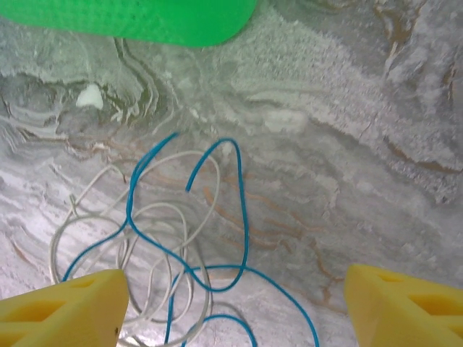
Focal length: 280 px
how should u move the fingers to reach the green basket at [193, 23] (side, height, depth)
(in cm)
left 2.1 cm, up 8.0 cm and forward 9.5 cm

